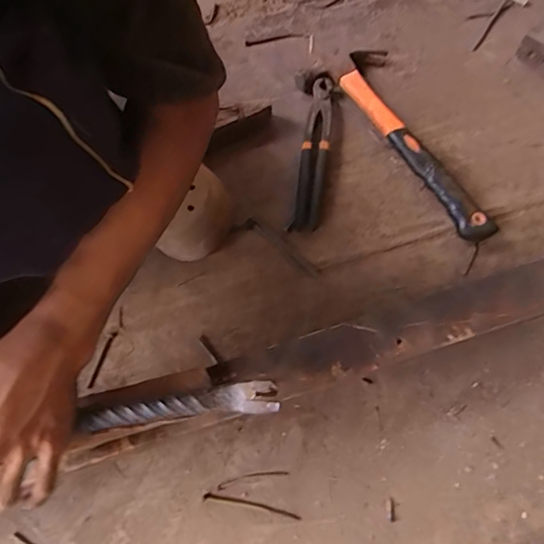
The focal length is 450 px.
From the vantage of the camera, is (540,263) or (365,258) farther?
(365,258)

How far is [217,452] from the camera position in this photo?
490mm

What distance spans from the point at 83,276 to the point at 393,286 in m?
0.360

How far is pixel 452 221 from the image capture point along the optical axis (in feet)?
1.869

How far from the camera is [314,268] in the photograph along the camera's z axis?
0.555 meters

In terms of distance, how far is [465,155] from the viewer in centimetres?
60.7

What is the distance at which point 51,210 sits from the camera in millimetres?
227

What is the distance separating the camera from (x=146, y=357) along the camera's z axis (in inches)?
20.73

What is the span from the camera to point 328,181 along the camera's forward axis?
60.0cm

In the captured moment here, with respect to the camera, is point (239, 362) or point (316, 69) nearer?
point (239, 362)

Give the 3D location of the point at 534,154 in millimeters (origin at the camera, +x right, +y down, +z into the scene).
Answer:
(354, -158, 608)

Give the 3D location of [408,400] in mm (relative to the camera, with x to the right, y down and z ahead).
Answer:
(152, 143, 504)

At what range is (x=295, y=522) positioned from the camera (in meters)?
0.470

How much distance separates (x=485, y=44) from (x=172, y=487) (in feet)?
2.378

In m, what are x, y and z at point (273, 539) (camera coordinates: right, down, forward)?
(0.001, 0.276, 0.465)

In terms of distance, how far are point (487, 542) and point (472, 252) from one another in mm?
319

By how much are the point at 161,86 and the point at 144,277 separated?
11.99 inches

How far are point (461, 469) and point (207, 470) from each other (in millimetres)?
272

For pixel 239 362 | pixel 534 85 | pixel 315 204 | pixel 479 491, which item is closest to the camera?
pixel 239 362

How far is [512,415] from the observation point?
501 mm

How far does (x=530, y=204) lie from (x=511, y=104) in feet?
0.505

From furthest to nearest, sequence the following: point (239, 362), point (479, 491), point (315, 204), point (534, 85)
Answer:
point (534, 85) > point (315, 204) > point (479, 491) > point (239, 362)

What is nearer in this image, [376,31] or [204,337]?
[204,337]
